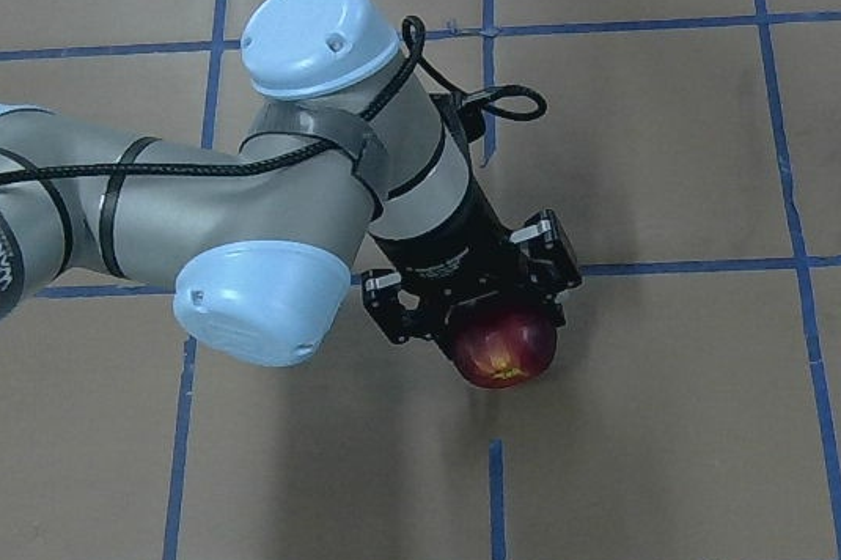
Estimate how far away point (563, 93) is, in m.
0.951
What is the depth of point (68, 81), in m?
0.987
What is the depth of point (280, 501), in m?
0.818
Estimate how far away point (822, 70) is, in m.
0.946
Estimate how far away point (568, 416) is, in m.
0.832
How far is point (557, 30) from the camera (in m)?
0.983
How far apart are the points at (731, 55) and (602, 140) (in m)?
0.139
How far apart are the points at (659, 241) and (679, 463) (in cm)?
18.7
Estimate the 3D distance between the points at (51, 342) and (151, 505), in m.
0.162
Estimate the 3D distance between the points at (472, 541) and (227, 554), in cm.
17.9
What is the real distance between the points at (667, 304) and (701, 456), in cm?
12.6
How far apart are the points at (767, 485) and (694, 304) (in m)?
0.152
